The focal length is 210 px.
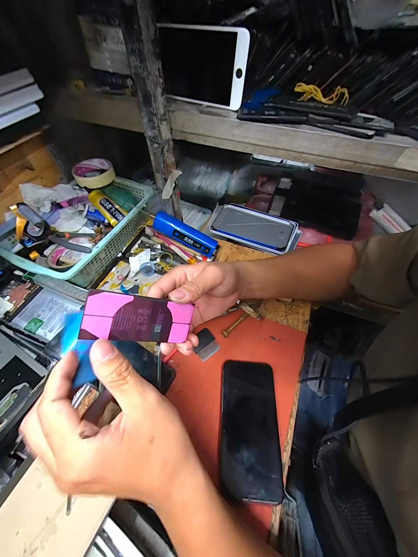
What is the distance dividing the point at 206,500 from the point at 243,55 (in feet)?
1.475

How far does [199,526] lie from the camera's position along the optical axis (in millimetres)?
158

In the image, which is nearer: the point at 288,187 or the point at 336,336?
the point at 288,187

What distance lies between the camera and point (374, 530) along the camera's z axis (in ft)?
0.789

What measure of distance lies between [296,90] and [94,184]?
410mm

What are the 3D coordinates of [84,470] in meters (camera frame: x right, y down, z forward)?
(-0.079, 0.122, 0.135)

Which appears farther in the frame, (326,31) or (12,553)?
(326,31)

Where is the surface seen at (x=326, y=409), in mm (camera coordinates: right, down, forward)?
(228, 255, 411)

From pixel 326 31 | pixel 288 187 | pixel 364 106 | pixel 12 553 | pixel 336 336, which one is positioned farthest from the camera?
pixel 336 336

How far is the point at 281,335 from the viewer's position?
1.139 feet

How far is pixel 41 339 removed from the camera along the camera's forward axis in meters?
0.290

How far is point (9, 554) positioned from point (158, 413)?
0.196 metres

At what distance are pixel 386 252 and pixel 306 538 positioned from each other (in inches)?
15.17

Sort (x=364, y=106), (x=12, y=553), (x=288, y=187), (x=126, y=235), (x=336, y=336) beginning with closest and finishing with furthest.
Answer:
1. (x=12, y=553)
2. (x=364, y=106)
3. (x=126, y=235)
4. (x=288, y=187)
5. (x=336, y=336)

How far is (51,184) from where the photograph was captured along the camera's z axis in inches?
17.36

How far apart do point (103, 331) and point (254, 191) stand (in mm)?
575

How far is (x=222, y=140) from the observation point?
311 mm

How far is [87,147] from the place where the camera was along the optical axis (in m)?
0.699

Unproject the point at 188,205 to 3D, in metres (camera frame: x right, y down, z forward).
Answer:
(-0.066, -0.237, 0.689)

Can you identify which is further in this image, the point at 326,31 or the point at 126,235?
the point at 126,235

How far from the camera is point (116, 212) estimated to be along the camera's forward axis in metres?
0.439

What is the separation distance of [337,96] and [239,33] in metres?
0.143

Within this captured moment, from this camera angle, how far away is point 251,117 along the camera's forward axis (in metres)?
0.274
